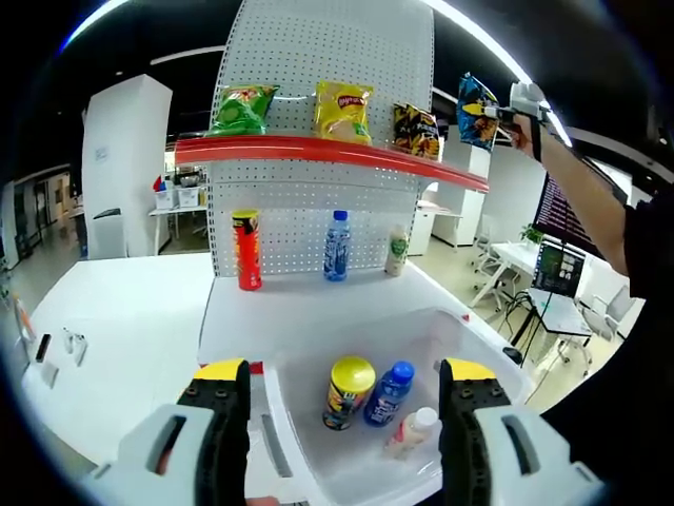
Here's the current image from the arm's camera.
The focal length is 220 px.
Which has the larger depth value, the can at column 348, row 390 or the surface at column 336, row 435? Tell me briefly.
It's the surface at column 336, row 435.
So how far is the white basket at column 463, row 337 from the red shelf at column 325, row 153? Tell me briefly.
That's roughly 0.457 metres.
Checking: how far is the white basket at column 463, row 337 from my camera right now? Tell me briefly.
The white basket at column 463, row 337 sits about 0.413 metres away.
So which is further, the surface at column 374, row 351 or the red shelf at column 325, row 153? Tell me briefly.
Farther: the surface at column 374, row 351
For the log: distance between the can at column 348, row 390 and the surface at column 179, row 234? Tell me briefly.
The distance is about 4.245 metres.
